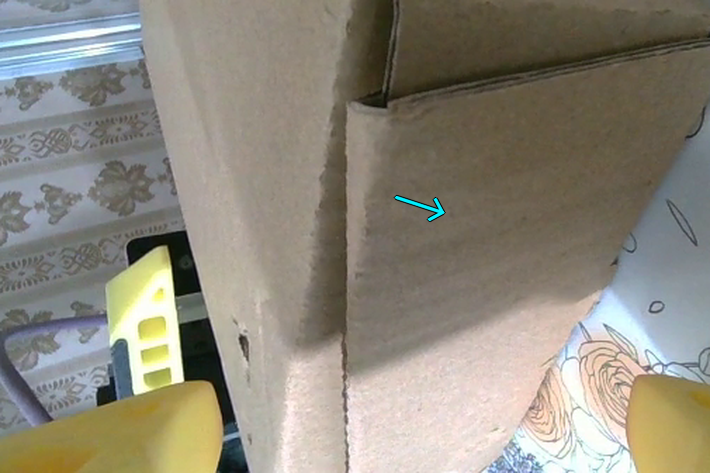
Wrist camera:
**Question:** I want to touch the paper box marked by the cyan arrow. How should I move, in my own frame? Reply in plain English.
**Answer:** It's 0.1 inches right, 1.8 inches up and 0.6 inches back.

